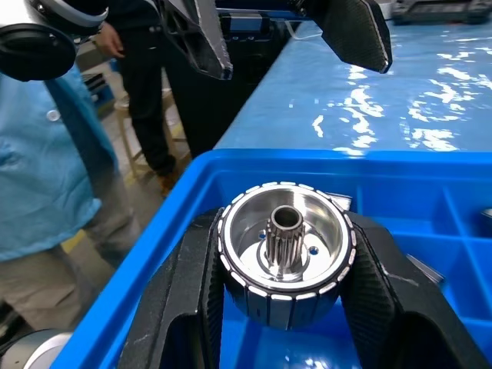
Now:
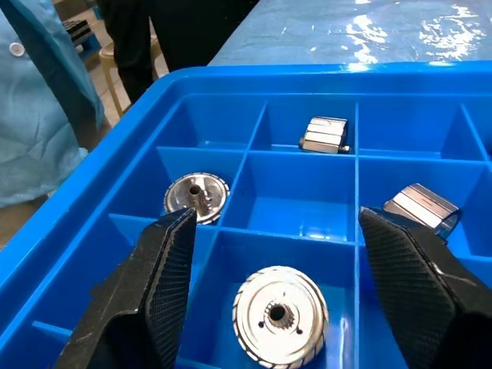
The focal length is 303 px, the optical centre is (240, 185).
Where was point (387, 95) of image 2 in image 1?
[384, 178]
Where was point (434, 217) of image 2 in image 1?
hidden
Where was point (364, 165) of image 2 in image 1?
hidden
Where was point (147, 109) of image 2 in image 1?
[188, 187]
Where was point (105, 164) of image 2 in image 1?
[159, 237]
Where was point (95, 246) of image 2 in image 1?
hidden
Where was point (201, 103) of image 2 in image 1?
[229, 178]
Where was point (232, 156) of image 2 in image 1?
hidden
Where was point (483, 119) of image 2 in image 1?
[462, 199]
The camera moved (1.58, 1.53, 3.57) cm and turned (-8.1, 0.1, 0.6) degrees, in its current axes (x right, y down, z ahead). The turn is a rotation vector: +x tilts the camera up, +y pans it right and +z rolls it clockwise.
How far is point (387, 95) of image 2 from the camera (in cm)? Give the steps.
In image 1: (384, 178)
Lens distortion: small
With the camera's turn undone = (384, 178) rotated by (8.1, -0.1, -0.6) degrees = (385, 133)
Disparity in y = 133 − 95 = 38 px
Pixels from centre = 133 − 185 = -52 px
Depth = (focal length × move down − pixels from centre × move ahead) / disparity = (303 × 1.53 − (-52) × 3.57) / 38 = (463.59 − (-185.64)) / 38 = 649.23 / 38 = 17.1 cm
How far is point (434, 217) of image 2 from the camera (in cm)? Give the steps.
In image 1: hidden, so can't triangulate
Depth ≈ 12.1 cm
